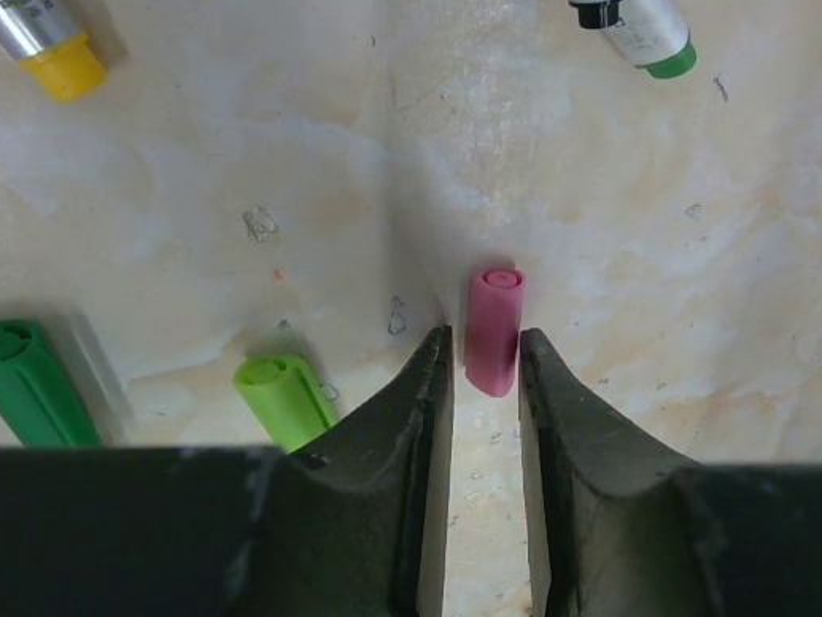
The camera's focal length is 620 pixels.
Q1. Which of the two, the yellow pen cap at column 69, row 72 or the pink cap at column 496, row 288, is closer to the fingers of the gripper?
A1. the pink cap

